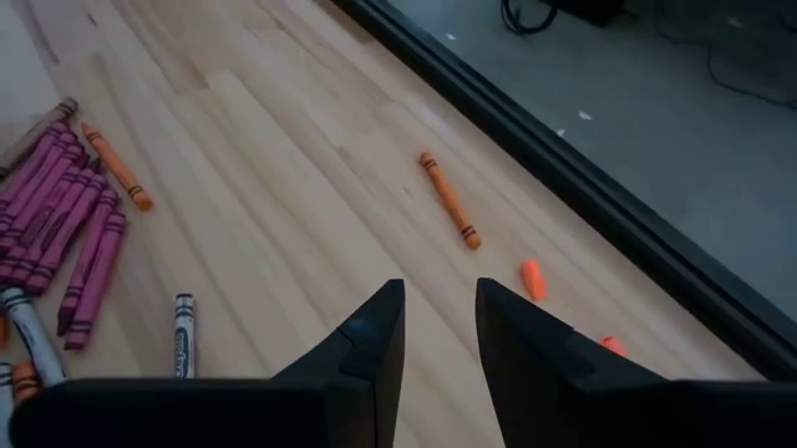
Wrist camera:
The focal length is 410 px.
### From which side should air be blown at the silvery grey crayon at pixel [20, 310] to move it toward the photo's middle, right or left?
A. left
B. right
A

### Zoomed in at the top of this image and scrolling down, which of the orange crayon at pixel [427, 162] or the silvery grey crayon at pixel [20, 310] comes into view first?
A. the orange crayon
B. the silvery grey crayon
A

### Measuring horizontal pixel position from the image's left edge, is the silvery grey crayon at pixel [20, 310] nearer to that edge than the orange crayon at pixel [427, 162]?
A. no
B. yes
B

